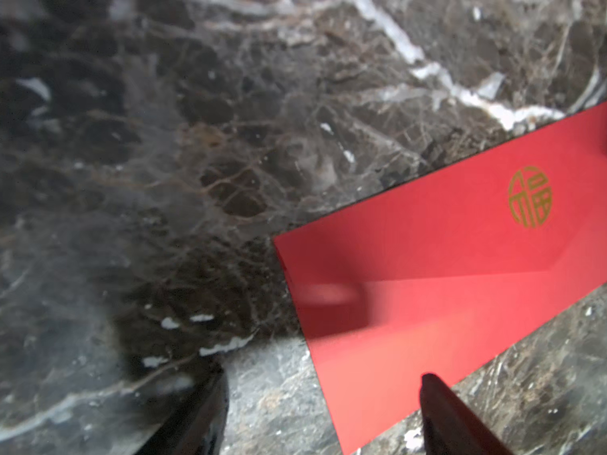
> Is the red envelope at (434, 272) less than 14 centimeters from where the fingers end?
yes
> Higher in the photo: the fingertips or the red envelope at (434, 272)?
the red envelope at (434, 272)
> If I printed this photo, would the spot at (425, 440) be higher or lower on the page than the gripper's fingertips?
lower
